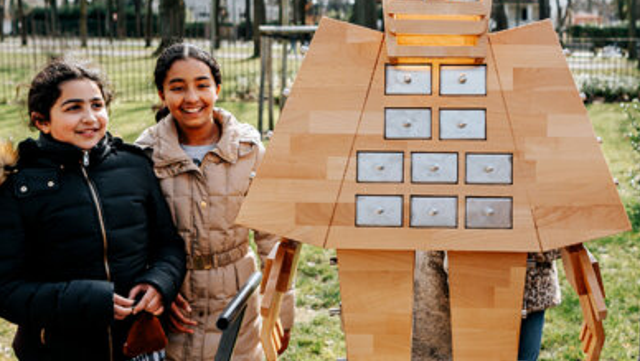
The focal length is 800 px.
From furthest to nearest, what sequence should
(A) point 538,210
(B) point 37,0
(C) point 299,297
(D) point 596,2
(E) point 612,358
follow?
(B) point 37,0 → (D) point 596,2 → (C) point 299,297 → (E) point 612,358 → (A) point 538,210

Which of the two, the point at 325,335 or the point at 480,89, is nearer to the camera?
the point at 480,89

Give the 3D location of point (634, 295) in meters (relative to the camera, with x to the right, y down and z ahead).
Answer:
(2.15, 0.79, 5.29)

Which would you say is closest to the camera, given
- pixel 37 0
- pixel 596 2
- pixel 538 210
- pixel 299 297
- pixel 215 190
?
pixel 538 210

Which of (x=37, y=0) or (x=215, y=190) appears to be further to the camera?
(x=37, y=0)

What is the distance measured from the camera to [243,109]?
13251 mm

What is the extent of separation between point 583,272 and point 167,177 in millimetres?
1338

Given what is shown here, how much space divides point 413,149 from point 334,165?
0.71 feet

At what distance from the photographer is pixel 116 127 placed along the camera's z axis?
1165cm

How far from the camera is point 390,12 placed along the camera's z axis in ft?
6.92

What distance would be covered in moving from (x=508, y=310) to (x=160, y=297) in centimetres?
100

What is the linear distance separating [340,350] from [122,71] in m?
15.3

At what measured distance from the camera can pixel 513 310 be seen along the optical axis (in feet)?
6.92

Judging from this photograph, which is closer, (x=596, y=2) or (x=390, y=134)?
(x=390, y=134)

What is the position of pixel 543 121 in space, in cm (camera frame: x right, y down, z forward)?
(59, -16, 206)

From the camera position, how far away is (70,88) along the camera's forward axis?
236cm

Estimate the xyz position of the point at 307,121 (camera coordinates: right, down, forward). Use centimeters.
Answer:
(-3, -16, 216)

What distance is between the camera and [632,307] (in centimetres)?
512

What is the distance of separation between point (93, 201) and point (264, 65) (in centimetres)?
685

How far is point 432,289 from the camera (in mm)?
2574

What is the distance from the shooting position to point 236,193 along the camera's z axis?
272 centimetres

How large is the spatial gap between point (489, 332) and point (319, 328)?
9.93 ft

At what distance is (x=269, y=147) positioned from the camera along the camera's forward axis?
216 cm
